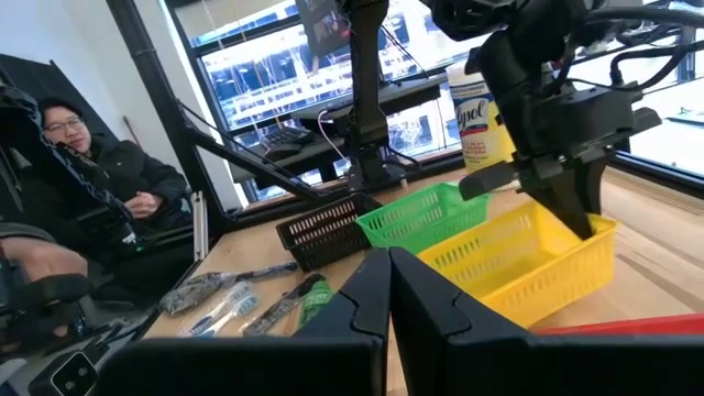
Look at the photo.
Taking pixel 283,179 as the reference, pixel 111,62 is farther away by 216.0 cm.
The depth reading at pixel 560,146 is 30.3 cm.
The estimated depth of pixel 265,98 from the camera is 350.3 cm.
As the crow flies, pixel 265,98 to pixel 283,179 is 299.2 cm.
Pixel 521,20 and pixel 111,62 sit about 356.4 cm from each other.
